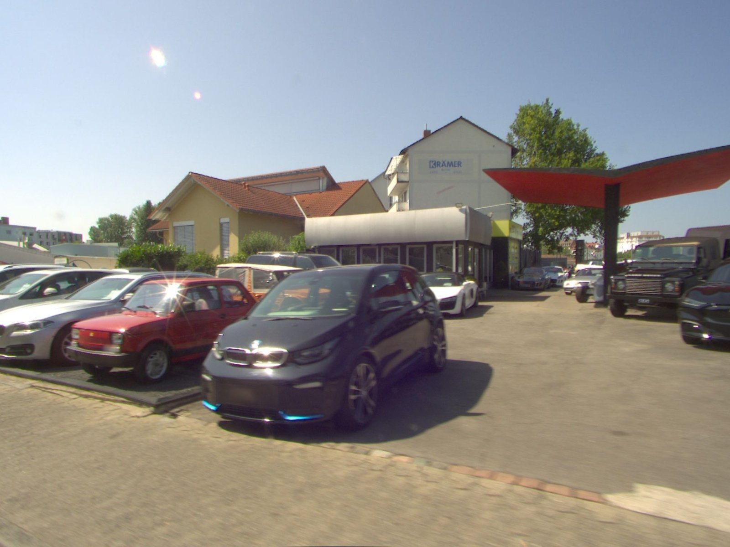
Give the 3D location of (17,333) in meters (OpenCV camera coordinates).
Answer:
(-5.29, 0.88, 6.48)

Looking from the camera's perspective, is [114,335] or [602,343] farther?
[602,343]

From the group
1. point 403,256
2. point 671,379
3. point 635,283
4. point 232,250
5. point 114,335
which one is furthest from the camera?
point 232,250

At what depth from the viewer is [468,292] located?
14069 millimetres

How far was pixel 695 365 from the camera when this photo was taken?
6917 mm

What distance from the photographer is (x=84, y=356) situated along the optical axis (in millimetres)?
5564

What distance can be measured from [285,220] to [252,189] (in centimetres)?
314

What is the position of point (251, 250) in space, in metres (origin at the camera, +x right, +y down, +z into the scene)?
(-5.22, -1.01, 20.15)

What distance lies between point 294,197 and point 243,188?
6.32 m

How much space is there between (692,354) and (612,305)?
4.65 metres

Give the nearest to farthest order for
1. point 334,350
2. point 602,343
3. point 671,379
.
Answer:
point 334,350, point 671,379, point 602,343

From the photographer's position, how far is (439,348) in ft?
22.0

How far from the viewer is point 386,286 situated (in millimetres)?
6065

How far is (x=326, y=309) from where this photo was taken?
20.9 ft

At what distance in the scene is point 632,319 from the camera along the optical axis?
40.5 ft

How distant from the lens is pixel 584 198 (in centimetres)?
1792

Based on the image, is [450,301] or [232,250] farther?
[232,250]

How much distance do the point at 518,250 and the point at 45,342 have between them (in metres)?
30.0

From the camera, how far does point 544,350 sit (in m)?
8.37

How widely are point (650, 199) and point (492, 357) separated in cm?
1506

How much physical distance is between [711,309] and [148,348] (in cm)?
910

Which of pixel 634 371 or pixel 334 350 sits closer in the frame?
pixel 334 350

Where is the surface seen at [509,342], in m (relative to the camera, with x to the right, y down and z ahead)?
(2.91, 1.35, 9.28)
